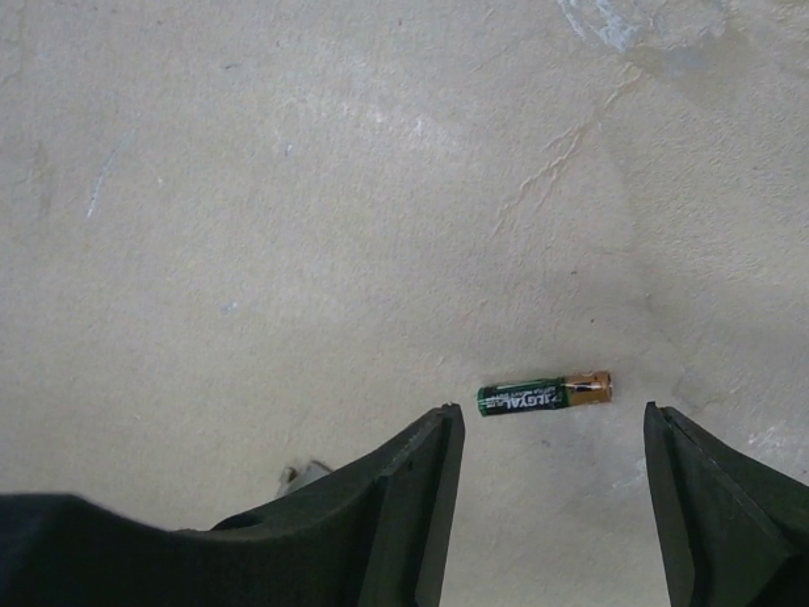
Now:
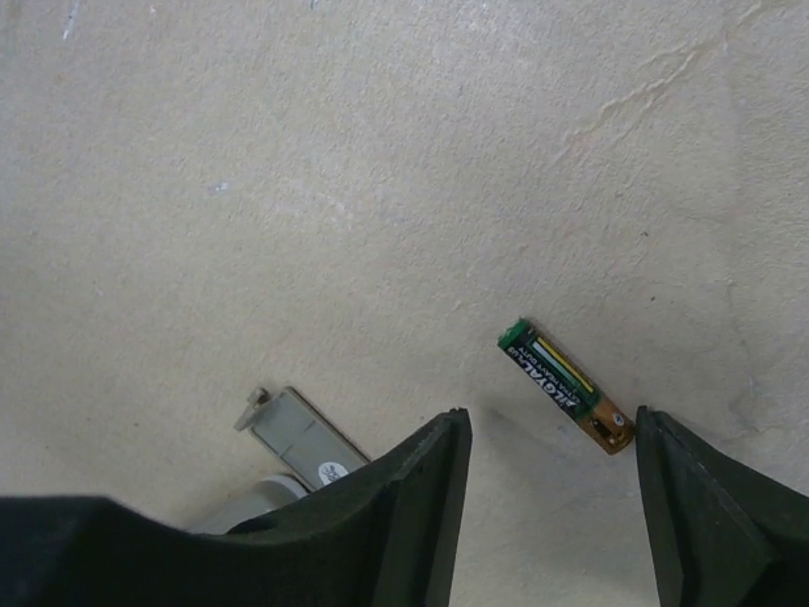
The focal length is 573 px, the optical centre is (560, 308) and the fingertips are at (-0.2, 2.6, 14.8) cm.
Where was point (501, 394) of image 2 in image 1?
[491, 425]
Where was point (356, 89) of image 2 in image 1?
[330, 209]
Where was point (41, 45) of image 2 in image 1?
[70, 224]
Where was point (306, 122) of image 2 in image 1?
[295, 242]
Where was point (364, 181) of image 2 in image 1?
[348, 278]
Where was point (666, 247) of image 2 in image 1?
[592, 279]
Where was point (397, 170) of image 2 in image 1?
[373, 263]
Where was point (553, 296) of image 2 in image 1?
[515, 335]
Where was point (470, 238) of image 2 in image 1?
[441, 304]
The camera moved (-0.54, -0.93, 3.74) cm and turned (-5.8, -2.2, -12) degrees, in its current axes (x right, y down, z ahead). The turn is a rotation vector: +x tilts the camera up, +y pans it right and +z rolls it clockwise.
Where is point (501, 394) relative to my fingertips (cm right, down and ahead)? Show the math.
Match in image 1: (491, 425)
Lens distortion: small
With the camera's turn undone = (491, 425) rotated by (5.8, 2.2, 12) degrees = (498, 351)
Parallax in y = 351 - 394 = -43 px
Pixels from centre = 351 - 308 = 43 px
Depth = (focal length * move down - pixels from centre * move ahead) / parallax = (573 * (-0.93) - 43 * 3.74) / (-43) = (-532.89 - 160.82) / (-43) = -693.71 / (-43) = 16.1 cm
Right of the camera = (x - centre x) * depth / focal length = (501 - 560) * 16.1 / 573 = -1.7 cm
Down from the camera = (y - centre y) * depth / focal length = (394 - 308) * 16.1 / 573 = 2.4 cm
Offset = (right, down, depth) - fingertips = (-1.7, 2.4, 16.1) - (-0.2, 2.6, 14.8) = (-1.5, -0.2, 1.3) cm
Between the fingers? maybe
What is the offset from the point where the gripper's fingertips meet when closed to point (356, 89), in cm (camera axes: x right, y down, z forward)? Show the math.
Match in image 1: (330, 209)
Lens distortion: small
With the camera's turn undone = (330, 209) rotated by (5.8, 2.2, 12) degrees = (381, 106)
Parallax in x = 381 - 356 = 25 px
Pixels from centre = 381 - 560 = -179 px
Depth = (focal length * move right - pixels from centre * move ahead) / parallax = (573 * (-0.54) - (-179) * 3.74) / 25 = (-309.42 - (-669.46)) / 25 = 360.04 / 25 = 14.4 cm
Right of the camera = (x - centre x) * depth / focal length = (356 - 560) * 14.4 / 573 = -5.1 cm
Down from the camera = (y - centre y) * depth / focal length = (89 - 308) * 14.4 / 573 = -5.5 cm
Offset = (right, down, depth) - fingertips = (-5.1, -5.5, 14.4) - (-0.2, 2.6, 14.8) = (-4.9, -8.1, -0.4) cm
Between the fingers? no
